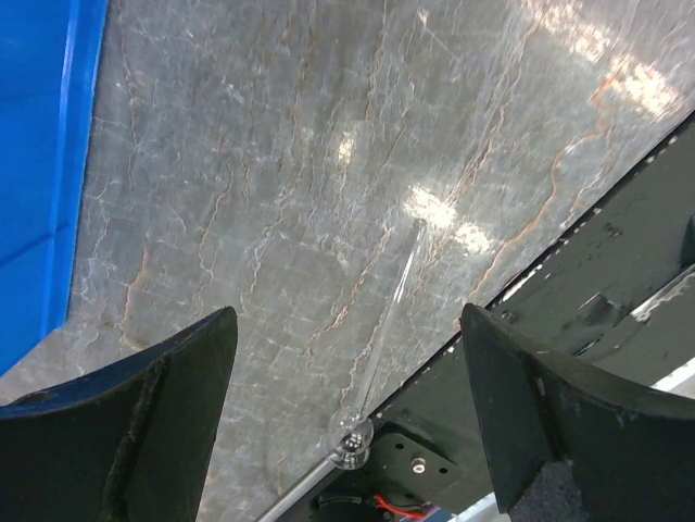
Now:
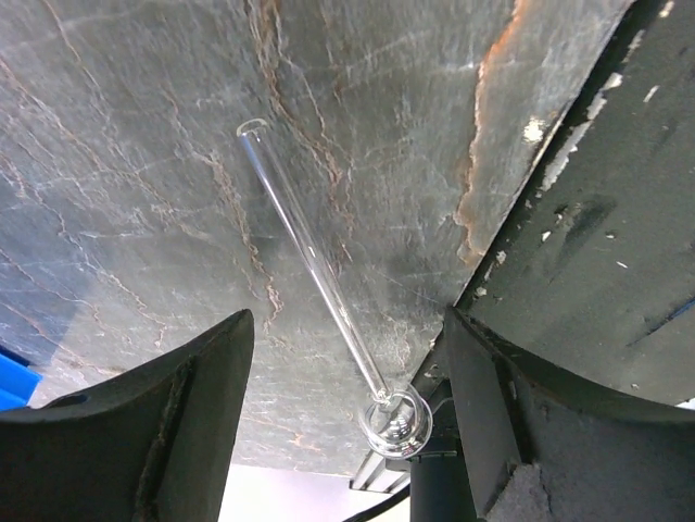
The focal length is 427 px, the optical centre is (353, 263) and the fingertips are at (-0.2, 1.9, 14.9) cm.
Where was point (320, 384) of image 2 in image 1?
[296, 407]
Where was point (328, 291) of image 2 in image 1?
[380, 324]
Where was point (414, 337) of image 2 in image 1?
[394, 375]
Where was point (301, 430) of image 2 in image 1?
[217, 472]
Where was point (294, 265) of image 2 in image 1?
[372, 298]
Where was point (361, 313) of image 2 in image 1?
[380, 345]
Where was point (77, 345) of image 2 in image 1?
[144, 306]
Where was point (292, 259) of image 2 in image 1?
[375, 294]
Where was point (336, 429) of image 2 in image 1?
[255, 474]
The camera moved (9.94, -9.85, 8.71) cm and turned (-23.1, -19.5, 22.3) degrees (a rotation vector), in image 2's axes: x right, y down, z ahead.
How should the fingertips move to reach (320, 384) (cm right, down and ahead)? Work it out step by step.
Same point in image 1: (296, 407)
Lens distortion: small
Without the rotation = (296, 407) rotated by (23.1, 19.5, -22.3) degrees = (465, 216)
Parallax in y = 216 - 384 = -168 px
Pixels from centre = 216 - 263 = -47 px
Depth = (focal length * move down - pixels from centre * move ahead) / parallax = (427 * (-9.85) - (-47) * 8.71) / (-168) = (-4205.95 - (-409.37)) / (-168) = -3796.58 / (-168) = 22.6 cm
Right of the camera = (x - centre x) * depth / focal length = (320 - 353) * 22.6 / 427 = -1.7 cm
Down from the camera = (y - centre y) * depth / focal length = (384 - 263) * 22.6 / 427 = 6.4 cm
From the fingertips = (right, down, depth) - fingertips = (-1.7, 6.4, 22.6) - (-0.2, 1.9, 14.9) = (-1.5, 4.5, 7.7) cm
Between the fingers? no
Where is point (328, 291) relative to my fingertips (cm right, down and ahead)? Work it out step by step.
Same point in image 1: (380, 324)
Lens distortion: small
Without the rotation = (380, 324) rotated by (23.1, 19.5, -22.3) degrees = (525, 101)
Parallax in x = 525 - 328 = 197 px
Pixels from centre = 525 - 353 = 172 px
Depth = (focal length * move right - pixels from centre * move ahead) / parallax = (427 * 9.94 - 172 * 8.71) / 197 = (4244.38 - 1498.12) / 197 = 2746.26 / 197 = 13.9 cm
Right of the camera = (x - centre x) * depth / focal length = (328 - 353) * 13.9 / 427 = -0.8 cm
Down from the camera = (y - centre y) * depth / focal length = (291 - 263) * 13.9 / 427 = 0.9 cm
From the fingertips = (right, down, depth) - fingertips = (-0.8, 0.9, 13.9) - (-0.2, 1.9, 14.9) = (-0.6, -1.0, -1.0) cm
Between the fingers? maybe
